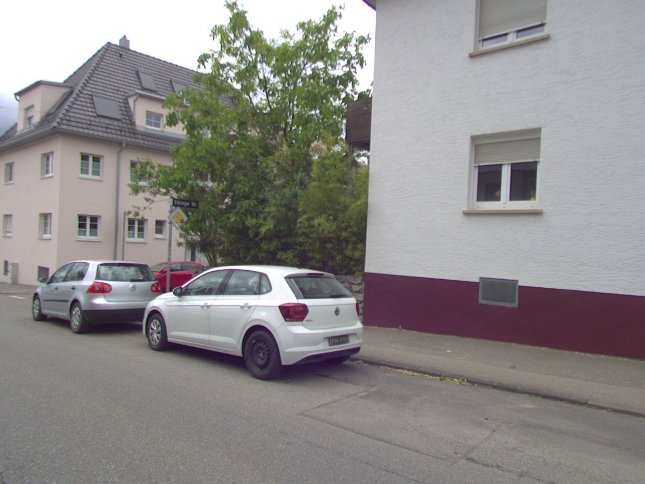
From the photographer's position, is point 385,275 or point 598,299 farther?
point 385,275

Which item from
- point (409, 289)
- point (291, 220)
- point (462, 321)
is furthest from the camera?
point (291, 220)

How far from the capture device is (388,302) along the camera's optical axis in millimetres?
9500

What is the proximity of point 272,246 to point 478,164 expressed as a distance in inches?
217

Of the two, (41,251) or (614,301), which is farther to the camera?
(41,251)

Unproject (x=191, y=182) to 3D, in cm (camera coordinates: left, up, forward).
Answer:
(388, 170, 1315)

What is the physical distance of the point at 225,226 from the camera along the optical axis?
11918mm

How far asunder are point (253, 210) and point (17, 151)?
19795 mm

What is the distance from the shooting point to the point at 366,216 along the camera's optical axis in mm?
10594

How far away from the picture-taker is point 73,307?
8786mm

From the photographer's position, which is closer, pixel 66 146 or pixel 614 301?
pixel 614 301

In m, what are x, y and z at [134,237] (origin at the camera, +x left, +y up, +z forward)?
(9.81, 0.24, 23.07)

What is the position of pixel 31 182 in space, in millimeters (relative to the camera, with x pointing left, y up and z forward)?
(15001, 2982, 22545)

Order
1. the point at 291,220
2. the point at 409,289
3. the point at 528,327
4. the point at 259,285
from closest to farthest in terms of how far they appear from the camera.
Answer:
the point at 259,285, the point at 528,327, the point at 409,289, the point at 291,220

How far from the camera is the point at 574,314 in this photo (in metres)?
7.38

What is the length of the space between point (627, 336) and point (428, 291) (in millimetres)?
3242

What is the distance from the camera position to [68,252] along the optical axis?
2066cm

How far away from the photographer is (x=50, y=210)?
823 inches

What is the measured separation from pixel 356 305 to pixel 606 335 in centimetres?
402

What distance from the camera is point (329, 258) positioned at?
10.9m

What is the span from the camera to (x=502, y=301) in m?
8.12

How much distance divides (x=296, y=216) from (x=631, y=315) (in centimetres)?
700

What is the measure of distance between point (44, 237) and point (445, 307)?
2080cm
